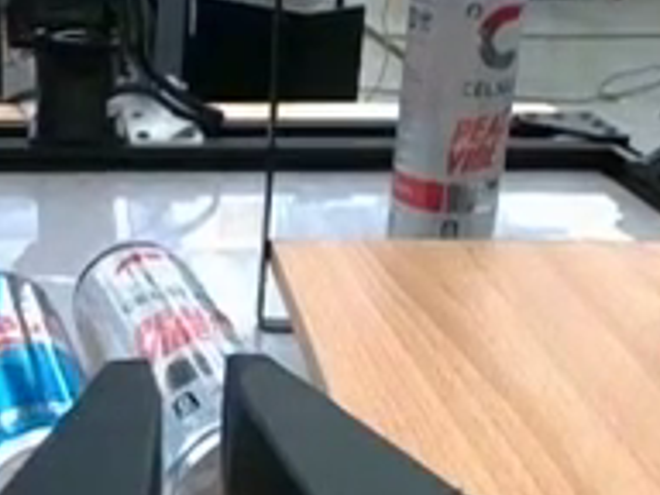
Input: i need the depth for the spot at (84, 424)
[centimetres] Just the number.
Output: 8.7
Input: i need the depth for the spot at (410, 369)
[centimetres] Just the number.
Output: 41.3
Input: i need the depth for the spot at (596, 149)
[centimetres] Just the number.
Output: 82.6
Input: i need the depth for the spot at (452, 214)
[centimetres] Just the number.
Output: 61.9
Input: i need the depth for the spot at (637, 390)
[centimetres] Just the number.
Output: 41.9
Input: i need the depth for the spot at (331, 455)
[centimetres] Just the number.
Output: 8.4
